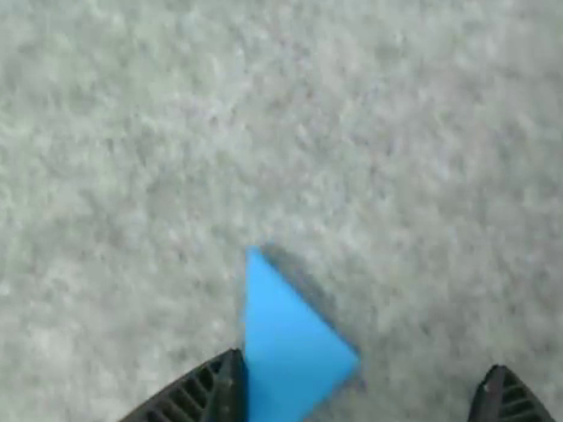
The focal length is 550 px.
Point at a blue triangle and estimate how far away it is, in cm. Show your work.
Pixel: (292, 354)
Edge pixels: (244, 357), (358, 360)
Apparent size = √((358 − 244)² + (360 − 357)²) = 114 px
Real size ≈ 2.4 cm
Depth = focal length × real size ÷ apparent size = 550 × 2.4 ÷ 114 = 11.6 cm
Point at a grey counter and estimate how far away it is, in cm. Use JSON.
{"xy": [70, 140], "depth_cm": 12.8}
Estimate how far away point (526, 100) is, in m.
0.12
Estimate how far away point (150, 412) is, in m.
0.10
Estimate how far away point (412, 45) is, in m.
0.12
